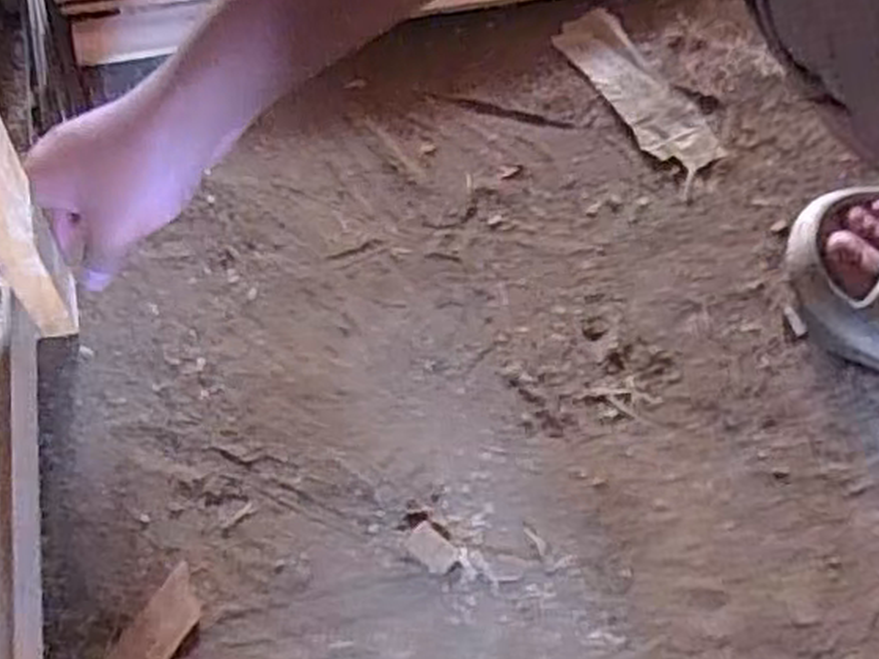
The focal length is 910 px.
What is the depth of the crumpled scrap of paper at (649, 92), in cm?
67.8
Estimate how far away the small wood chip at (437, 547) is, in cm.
53.6
